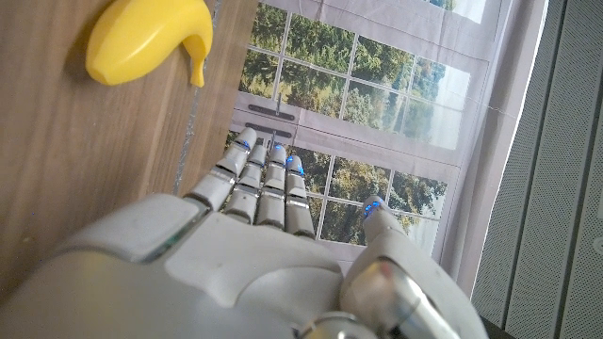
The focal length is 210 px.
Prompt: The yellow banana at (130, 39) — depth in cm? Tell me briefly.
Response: The yellow banana at (130, 39) appears at a camera distance of 12.3 centimetres.

